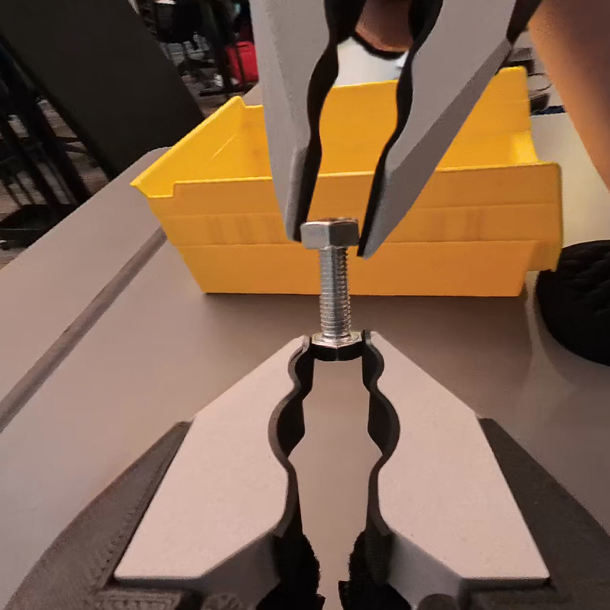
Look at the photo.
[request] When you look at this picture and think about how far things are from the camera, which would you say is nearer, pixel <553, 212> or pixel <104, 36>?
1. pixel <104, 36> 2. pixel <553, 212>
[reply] 2.
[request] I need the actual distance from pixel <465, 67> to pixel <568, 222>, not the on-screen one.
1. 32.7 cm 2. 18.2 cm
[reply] 1.
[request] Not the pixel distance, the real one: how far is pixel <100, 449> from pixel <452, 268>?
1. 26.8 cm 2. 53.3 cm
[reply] 1.
